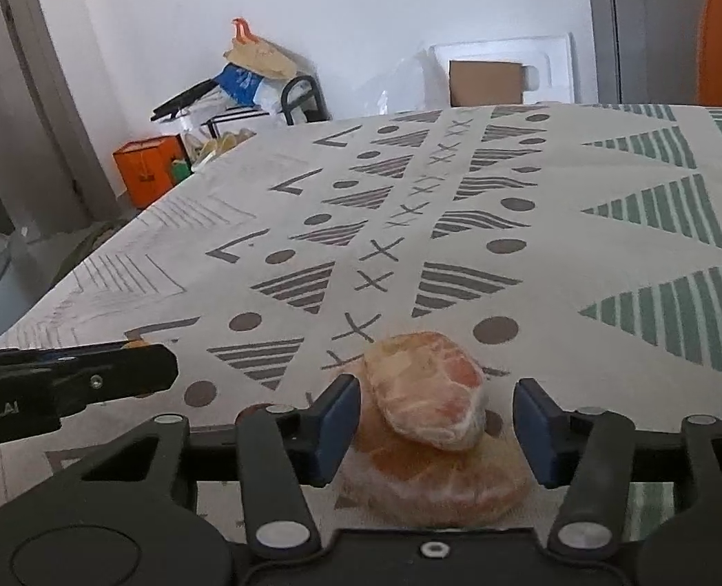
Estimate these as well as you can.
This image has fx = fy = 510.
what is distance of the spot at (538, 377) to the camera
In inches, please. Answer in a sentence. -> The camera is 7.0 inches from the spot at (538, 377).
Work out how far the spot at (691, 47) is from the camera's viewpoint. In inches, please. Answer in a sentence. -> Its depth is about 44.8 inches.
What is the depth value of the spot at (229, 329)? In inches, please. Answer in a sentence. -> I'd say 10.2 inches.
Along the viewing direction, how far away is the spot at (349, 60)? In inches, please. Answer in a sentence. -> It's roughly 66.8 inches from the lens.
